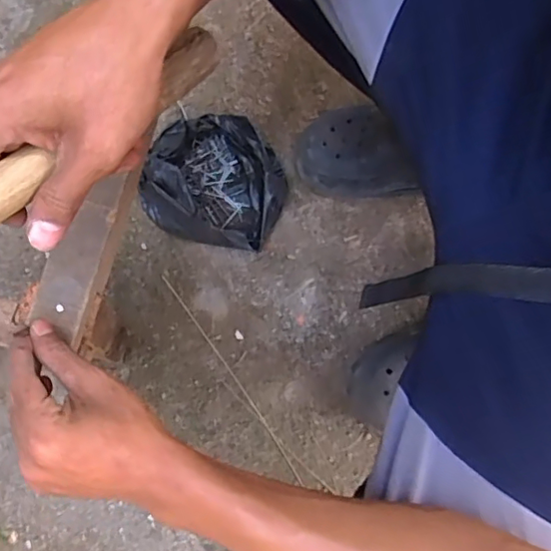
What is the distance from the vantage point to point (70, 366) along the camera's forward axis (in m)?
0.34

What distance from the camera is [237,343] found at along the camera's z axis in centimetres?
68.3

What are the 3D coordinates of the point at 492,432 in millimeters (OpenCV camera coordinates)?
(141, 106, 413)

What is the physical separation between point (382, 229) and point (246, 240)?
0.609 ft

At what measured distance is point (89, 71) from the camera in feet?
0.78

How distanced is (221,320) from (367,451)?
0.23 metres

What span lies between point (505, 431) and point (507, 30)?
0.944ft

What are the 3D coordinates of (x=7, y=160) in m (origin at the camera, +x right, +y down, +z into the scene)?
(-0.132, -0.057, 0.255)

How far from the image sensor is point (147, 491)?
0.33m

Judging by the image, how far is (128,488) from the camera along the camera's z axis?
1.071ft

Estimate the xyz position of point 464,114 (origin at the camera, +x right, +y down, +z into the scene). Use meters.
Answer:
(0.138, -0.123, 0.460)

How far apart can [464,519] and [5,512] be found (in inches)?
19.80

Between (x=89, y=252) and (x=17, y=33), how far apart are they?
0.51m

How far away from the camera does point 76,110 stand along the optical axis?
24.0cm

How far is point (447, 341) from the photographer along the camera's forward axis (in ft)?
1.48

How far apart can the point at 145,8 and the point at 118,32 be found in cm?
1.7

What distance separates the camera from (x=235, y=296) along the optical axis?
0.70 metres

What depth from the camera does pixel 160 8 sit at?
249mm
